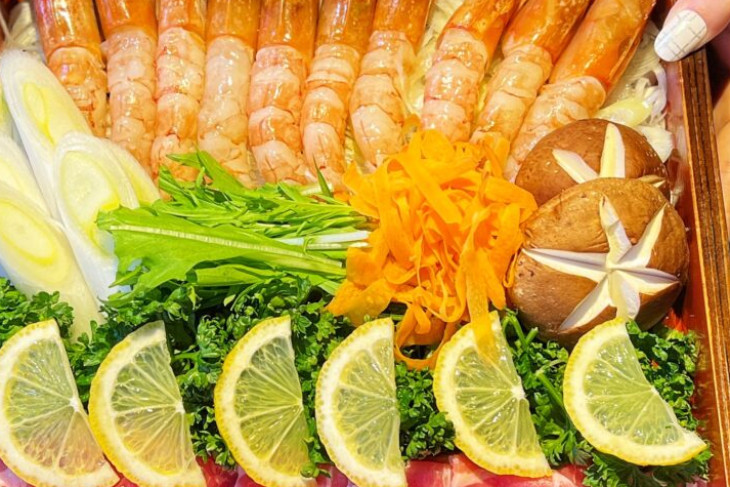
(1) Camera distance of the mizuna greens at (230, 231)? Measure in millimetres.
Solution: Approximately 466 mm
